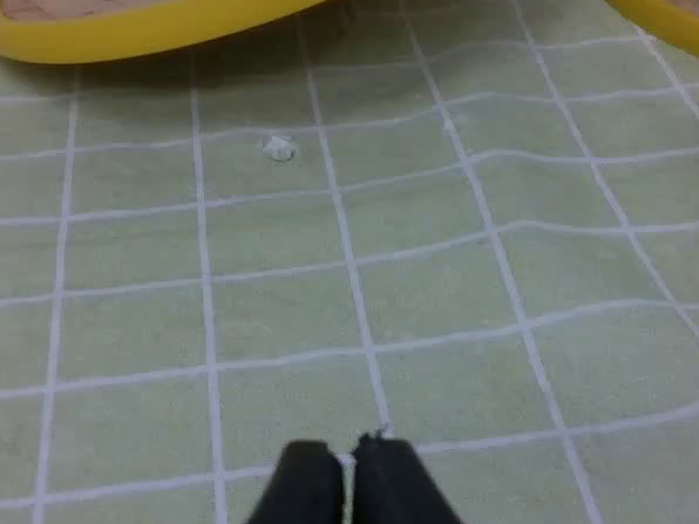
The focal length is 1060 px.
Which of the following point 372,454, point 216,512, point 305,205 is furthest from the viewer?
point 305,205

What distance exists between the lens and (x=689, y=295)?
0.326 meters

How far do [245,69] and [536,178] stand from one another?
12.6 cm

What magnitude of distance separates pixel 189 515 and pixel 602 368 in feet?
0.404

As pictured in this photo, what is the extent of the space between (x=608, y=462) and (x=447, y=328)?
62 millimetres

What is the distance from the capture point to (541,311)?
321 millimetres

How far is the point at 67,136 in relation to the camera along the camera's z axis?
0.383m

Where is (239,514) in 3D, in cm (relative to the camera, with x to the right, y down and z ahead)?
(-2.8, 6.4, 26.7)

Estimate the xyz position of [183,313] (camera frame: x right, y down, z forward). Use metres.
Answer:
(-0.050, 0.016, 0.319)

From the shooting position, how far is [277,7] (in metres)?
0.341

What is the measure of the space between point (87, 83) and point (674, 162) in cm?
22.2

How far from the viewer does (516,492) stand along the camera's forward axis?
27.3 cm

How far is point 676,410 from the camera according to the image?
0.961 ft

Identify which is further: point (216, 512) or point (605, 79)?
point (605, 79)

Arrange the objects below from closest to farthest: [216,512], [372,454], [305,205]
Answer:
1. [372,454]
2. [216,512]
3. [305,205]

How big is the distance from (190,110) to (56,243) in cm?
8.3

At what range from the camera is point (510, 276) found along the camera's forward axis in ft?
1.092

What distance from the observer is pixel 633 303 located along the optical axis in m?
0.323

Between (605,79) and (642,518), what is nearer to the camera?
(642,518)

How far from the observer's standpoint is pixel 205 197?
0.359m

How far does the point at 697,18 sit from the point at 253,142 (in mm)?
180

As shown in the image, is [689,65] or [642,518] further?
[689,65]

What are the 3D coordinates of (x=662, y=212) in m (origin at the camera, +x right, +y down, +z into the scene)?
(0.104, -0.016, 0.356)
